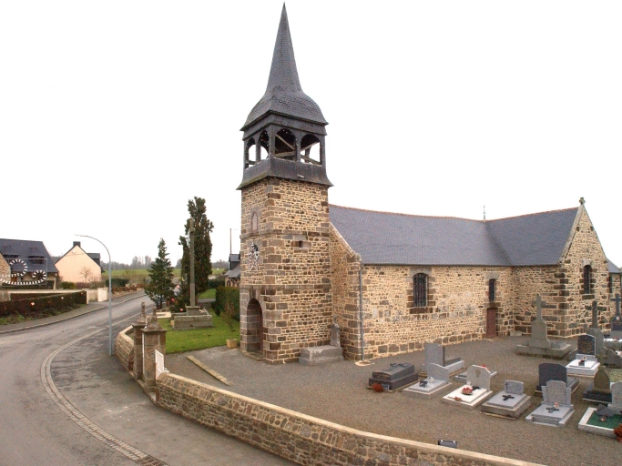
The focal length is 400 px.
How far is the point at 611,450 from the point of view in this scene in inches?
349

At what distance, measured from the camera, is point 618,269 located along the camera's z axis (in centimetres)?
2833

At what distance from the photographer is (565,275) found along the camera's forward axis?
865 inches

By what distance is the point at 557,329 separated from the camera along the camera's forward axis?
21755 mm

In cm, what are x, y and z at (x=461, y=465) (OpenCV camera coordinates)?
(274, 425, 731)

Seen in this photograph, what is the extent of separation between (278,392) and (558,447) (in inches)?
312

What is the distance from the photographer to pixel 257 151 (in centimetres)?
1953

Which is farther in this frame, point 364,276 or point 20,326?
point 20,326

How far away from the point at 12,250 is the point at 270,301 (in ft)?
172

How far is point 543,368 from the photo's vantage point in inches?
495

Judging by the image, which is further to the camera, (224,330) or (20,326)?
(20,326)

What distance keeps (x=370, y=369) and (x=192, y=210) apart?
2841 cm

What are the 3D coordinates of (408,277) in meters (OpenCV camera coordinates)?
(4.80, 2.17, 19.67)

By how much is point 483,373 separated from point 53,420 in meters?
14.0

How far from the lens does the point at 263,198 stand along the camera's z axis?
18.3 m

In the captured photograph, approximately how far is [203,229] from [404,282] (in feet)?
82.3

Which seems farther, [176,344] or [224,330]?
[224,330]

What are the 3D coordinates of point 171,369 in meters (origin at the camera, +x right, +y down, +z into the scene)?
(-5.83, 5.73, 16.49)

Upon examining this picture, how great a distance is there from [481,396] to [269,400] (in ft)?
21.7

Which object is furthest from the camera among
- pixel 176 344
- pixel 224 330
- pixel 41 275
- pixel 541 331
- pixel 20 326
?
pixel 41 275

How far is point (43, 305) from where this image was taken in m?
37.7

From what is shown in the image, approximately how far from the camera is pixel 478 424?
34.7 feet

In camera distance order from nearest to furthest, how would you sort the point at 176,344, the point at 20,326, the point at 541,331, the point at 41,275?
the point at 541,331, the point at 176,344, the point at 20,326, the point at 41,275
